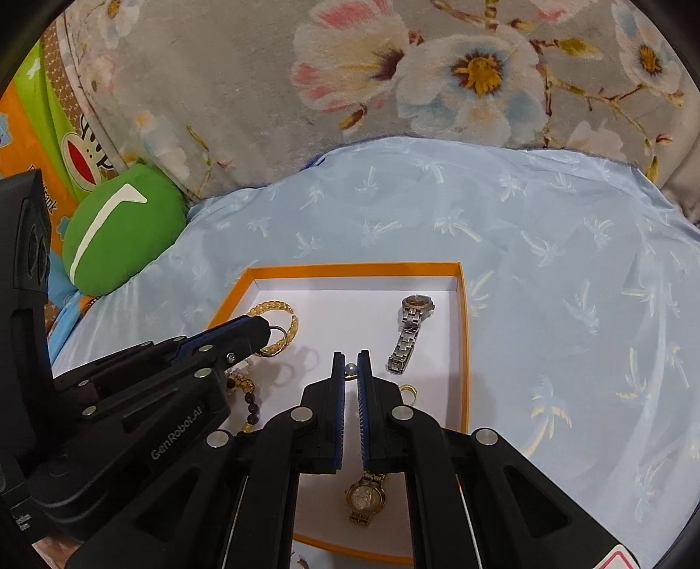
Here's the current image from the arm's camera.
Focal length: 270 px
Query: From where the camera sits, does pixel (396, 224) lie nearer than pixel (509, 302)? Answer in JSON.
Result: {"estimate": false}
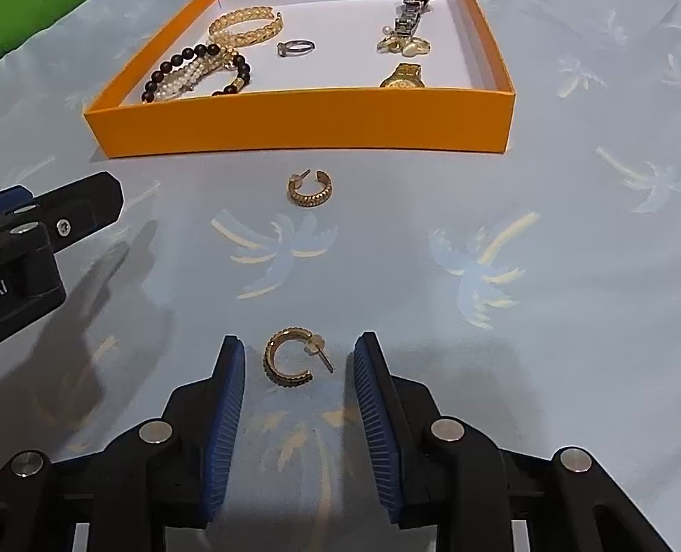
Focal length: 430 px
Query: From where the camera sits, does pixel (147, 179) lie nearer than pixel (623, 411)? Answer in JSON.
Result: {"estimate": false}
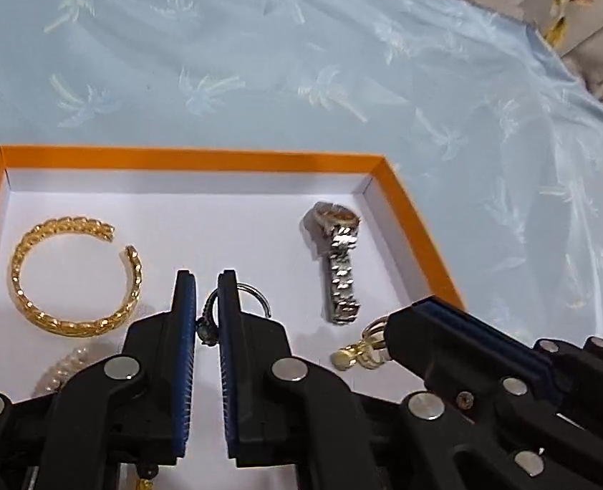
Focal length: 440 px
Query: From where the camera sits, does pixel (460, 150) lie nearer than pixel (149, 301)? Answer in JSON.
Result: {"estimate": false}
